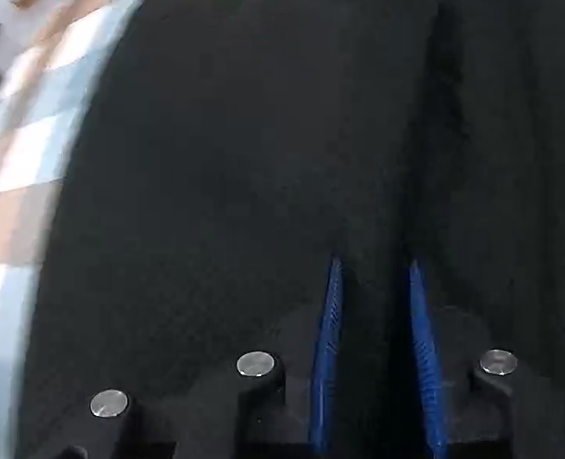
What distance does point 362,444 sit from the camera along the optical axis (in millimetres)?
111

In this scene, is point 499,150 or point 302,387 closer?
point 302,387

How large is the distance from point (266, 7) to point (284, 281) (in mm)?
144

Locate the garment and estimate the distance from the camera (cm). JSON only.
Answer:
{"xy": [233, 163], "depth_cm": 18.5}

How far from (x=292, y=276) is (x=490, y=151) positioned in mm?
75

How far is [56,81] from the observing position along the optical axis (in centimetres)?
42.0

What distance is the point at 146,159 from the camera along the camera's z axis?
0.20m

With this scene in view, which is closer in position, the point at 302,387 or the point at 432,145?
the point at 302,387

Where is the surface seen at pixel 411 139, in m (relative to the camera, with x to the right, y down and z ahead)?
(0.042, -0.029, 0.150)

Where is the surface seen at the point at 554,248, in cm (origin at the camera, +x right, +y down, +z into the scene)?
(7.9, 0.8, 12.4)

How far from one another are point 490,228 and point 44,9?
2979 mm

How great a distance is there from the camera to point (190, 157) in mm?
196

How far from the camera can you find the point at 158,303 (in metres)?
0.17

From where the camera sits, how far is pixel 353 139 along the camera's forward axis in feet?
0.52

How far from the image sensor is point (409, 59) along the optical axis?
16.3 centimetres

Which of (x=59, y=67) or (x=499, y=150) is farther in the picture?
(x=59, y=67)

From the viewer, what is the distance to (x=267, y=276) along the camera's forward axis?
0.516 feet
